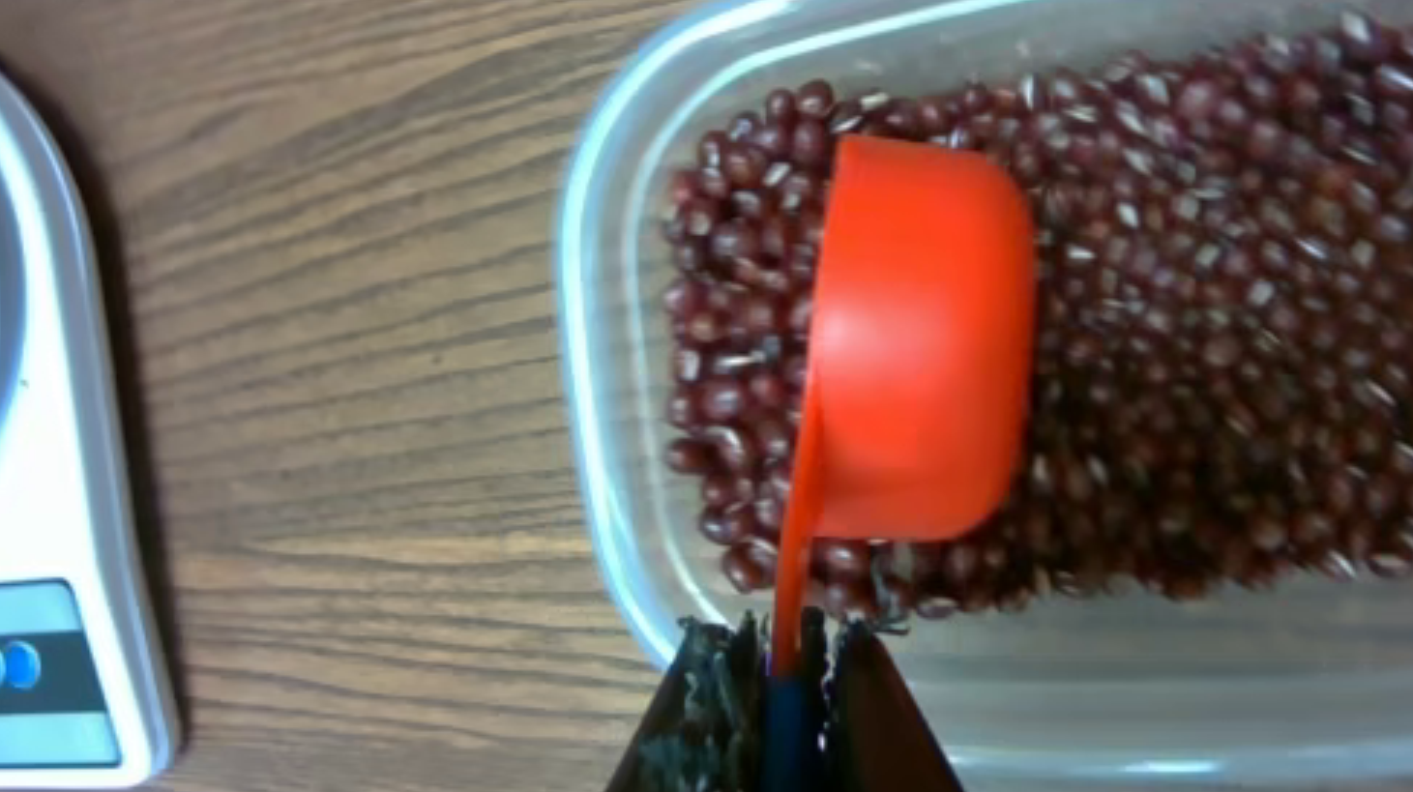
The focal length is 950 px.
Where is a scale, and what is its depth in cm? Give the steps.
Location: (33, 691)
Opposite edges: (37, 120), (37, 784)
Apparent size = 784 - 120 = 664 px
Physical size ~ 18.6 cm
Distance = focal length * physical size / apparent size = 950 * 18.6 / 664 = 26.6 cm
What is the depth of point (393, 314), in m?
0.240
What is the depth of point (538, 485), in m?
0.231
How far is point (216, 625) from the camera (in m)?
0.262
